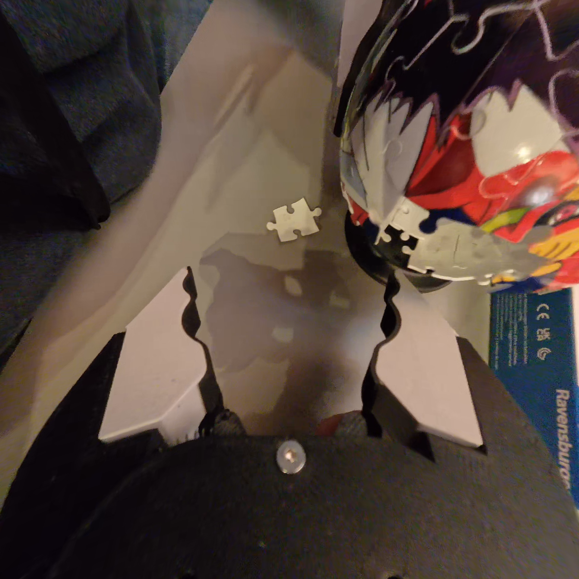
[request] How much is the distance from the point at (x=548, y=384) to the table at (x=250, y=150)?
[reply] Around 23.0 cm
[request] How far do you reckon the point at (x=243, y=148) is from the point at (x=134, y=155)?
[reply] Around 7.4 cm
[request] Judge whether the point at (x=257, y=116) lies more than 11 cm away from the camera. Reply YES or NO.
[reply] YES
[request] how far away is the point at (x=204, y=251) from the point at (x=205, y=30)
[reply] Around 21.2 cm
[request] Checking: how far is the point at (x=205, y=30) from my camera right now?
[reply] Around 21.5 cm
